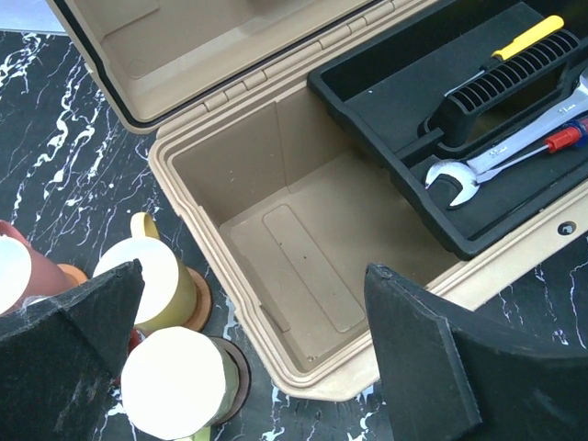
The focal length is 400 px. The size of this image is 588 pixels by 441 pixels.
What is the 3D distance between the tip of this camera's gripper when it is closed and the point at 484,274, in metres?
0.192

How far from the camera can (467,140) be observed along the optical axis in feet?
1.180

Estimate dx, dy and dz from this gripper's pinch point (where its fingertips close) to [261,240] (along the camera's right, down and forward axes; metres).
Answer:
(-0.022, 0.004, 0.322)

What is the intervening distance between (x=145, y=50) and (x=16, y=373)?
11.67 inches

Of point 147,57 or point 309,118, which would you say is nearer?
point 147,57

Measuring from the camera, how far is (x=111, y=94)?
0.284m

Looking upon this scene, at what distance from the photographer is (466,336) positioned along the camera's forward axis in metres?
0.079

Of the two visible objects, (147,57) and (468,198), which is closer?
(147,57)

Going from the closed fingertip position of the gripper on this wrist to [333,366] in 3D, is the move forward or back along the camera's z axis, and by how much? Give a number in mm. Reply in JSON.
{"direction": "forward", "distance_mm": 103}

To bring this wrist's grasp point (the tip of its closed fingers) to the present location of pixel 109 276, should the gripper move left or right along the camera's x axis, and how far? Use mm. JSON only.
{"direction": "left", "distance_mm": 41}

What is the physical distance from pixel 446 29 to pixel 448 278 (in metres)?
0.260

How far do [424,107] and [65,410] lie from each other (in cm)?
37.8

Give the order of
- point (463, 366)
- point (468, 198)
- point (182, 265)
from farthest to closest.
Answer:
point (182, 265) > point (468, 198) > point (463, 366)

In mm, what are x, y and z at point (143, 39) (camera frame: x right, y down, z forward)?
(-117, -141, 302)

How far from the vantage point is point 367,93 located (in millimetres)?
395

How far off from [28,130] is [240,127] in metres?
0.399

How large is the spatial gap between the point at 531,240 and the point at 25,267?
42.2 cm

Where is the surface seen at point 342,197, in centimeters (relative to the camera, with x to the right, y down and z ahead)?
(5.7, -2.7, 48.6)

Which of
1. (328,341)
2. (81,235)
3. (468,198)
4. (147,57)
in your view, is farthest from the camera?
(81,235)

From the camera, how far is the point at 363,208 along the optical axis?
0.480 m

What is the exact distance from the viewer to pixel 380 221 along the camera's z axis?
472 mm

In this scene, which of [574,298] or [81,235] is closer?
[574,298]

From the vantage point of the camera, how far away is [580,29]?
1.317 feet

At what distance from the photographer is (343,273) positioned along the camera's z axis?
0.451 m

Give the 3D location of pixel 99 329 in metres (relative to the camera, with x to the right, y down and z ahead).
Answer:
(-0.054, 0.030, 0.108)

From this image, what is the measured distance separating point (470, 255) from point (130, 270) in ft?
0.753

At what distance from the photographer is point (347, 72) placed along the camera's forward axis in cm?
36.4
